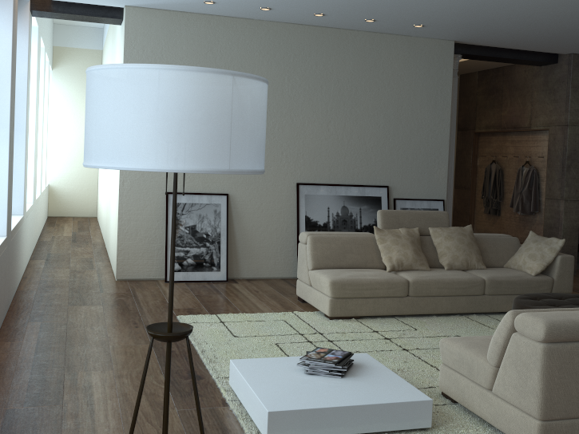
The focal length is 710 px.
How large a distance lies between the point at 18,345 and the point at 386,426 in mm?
2846

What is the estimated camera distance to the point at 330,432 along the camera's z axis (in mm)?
3606

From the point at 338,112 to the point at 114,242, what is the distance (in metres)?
3.04

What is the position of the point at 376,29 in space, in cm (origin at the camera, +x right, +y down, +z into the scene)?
(104, -223, 832)

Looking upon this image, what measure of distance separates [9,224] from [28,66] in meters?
2.31

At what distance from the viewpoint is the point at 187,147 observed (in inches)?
96.6

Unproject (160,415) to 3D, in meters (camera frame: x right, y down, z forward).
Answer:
(-0.70, 1.07, 3.91)

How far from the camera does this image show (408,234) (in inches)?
275

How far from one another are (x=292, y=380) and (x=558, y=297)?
297 centimetres

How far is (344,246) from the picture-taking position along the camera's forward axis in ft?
22.5

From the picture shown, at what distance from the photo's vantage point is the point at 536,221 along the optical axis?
10186mm

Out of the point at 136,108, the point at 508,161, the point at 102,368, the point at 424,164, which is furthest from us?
the point at 508,161

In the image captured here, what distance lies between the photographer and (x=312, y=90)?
8300 millimetres

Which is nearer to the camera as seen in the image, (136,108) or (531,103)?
(136,108)

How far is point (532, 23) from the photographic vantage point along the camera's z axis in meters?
7.50

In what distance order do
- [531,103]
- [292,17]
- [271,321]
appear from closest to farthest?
[271,321] → [292,17] → [531,103]

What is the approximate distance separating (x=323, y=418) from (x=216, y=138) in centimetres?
174

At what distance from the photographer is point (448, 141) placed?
887cm

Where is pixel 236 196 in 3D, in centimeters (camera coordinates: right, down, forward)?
(-60, -24, 816)

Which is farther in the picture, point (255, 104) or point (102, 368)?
point (102, 368)

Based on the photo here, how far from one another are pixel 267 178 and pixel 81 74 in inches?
313

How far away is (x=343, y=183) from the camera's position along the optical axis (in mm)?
8513

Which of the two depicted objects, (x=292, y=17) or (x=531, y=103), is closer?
(x=292, y=17)
